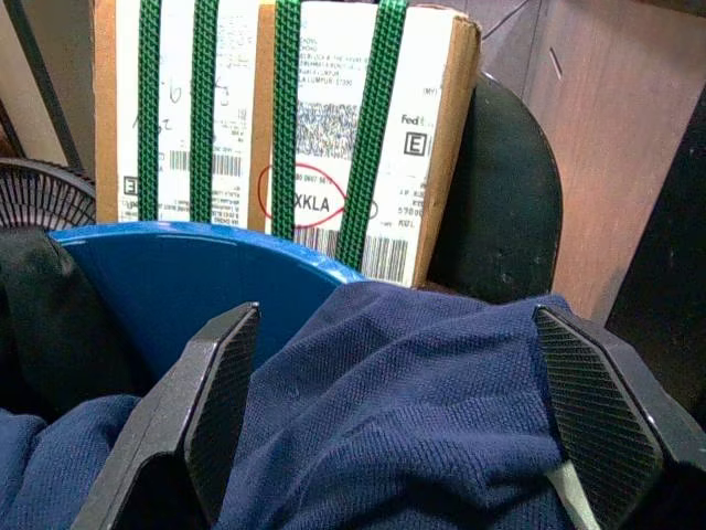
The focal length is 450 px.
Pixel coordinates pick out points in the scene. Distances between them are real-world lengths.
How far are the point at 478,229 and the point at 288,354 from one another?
24.1 centimetres

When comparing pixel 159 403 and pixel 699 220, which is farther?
pixel 699 220

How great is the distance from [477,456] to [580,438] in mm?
20

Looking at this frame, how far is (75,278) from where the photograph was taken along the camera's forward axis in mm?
241

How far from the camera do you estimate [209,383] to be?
7.5cm

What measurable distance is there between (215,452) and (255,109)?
0.773 ft

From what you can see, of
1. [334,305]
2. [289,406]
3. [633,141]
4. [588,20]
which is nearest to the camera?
[289,406]

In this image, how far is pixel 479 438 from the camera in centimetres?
9.4

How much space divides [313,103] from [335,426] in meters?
0.197

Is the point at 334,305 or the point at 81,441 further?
the point at 334,305

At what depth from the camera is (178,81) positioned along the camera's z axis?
28.1 cm

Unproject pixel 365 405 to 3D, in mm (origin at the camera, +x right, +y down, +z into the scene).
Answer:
(3, 41, 122)

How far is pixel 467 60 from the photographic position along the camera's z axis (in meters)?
0.249

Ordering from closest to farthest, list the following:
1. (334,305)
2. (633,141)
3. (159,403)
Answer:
(159,403) → (334,305) → (633,141)

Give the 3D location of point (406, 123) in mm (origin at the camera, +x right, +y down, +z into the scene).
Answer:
(31, -76, 254)

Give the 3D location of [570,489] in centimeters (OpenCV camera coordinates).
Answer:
(4.5, 4.9, 9.2)

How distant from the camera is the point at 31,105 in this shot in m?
0.906

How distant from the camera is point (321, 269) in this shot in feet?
0.750

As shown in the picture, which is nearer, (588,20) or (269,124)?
(269,124)

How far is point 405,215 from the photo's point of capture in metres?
0.264

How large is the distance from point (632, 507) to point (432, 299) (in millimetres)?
98

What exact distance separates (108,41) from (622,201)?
0.429 meters

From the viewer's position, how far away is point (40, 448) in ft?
0.410
